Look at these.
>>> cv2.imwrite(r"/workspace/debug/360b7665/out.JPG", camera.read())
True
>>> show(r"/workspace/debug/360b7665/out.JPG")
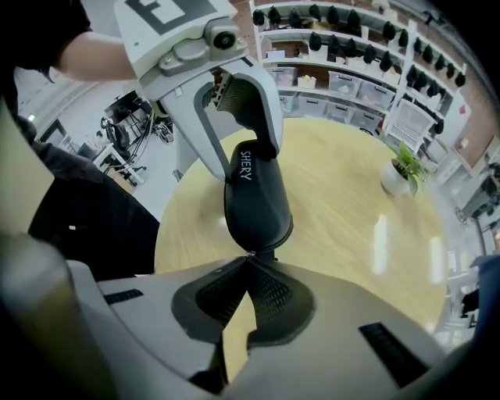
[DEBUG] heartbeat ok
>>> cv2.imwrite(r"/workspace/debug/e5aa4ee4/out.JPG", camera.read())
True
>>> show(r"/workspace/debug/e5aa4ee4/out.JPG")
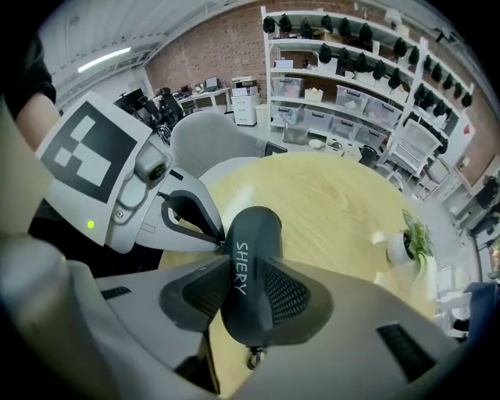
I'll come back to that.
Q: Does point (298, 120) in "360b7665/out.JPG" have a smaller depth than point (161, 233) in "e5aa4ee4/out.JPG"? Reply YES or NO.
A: NO
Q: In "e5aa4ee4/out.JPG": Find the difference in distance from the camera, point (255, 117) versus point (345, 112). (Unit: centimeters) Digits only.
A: 102.5
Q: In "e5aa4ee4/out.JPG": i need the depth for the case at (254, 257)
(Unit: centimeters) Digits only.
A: 10.5
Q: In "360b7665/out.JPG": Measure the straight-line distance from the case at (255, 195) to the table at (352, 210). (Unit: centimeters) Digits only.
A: 14.6
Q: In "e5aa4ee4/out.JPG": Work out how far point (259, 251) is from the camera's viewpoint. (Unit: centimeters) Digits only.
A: 10.8
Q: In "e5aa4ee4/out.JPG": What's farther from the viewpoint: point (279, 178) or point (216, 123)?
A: point (216, 123)
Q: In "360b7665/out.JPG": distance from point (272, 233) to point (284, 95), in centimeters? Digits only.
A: 218.3
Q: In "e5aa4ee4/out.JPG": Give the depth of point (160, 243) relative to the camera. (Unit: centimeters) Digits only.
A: 9.9
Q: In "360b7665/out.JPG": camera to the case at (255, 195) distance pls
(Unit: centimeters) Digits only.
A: 10.4
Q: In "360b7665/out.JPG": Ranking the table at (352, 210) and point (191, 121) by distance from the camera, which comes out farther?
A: table at (352, 210)
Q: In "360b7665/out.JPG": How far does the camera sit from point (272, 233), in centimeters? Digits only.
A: 9.5
